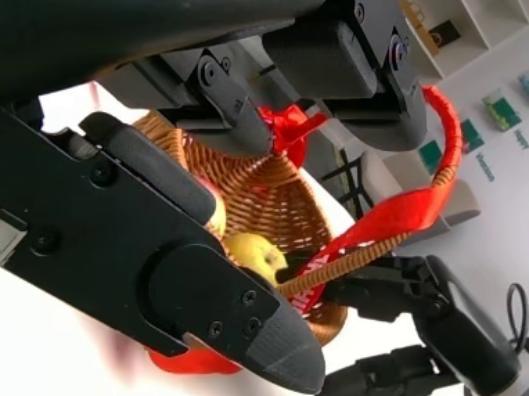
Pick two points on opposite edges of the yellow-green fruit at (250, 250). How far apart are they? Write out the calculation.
Actual size ≈ 4.1 cm
Edges: (227, 237), (281, 268)
Size in pixels = √((281 − 227)² + (268 − 237)²) = 62 px
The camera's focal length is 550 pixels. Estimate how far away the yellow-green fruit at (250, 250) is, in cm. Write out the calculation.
Distance from the camera = focal length × actual size / size in pixels = 550 × 4.1 / 62 = 36.4 cm
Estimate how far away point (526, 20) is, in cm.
398.1
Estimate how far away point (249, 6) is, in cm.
8.2
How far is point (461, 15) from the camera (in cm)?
418.3
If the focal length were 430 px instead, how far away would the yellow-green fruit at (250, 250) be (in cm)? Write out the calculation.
Distance from the camera = focal length × actual size / size in pixels = 430 × 4.1 / 62 = 28.4 cm
